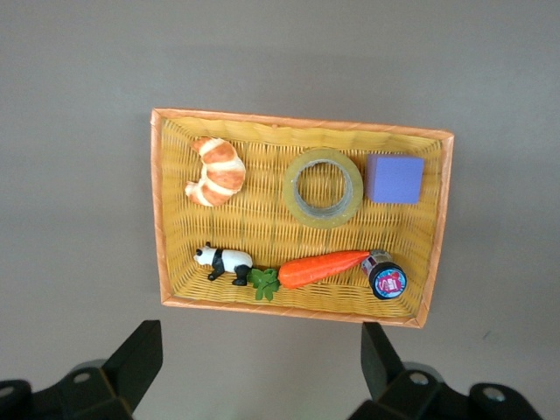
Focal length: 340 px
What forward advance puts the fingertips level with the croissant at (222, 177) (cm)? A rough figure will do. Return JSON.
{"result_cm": 31}
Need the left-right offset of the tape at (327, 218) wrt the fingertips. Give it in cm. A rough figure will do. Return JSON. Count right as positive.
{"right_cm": 7}
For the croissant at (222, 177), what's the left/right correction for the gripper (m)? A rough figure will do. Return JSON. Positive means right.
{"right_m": -0.07}
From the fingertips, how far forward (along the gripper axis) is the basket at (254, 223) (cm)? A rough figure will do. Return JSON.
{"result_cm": 37}
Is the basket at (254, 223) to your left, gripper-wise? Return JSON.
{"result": true}
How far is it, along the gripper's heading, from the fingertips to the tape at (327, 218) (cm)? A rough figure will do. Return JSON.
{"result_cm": 32}
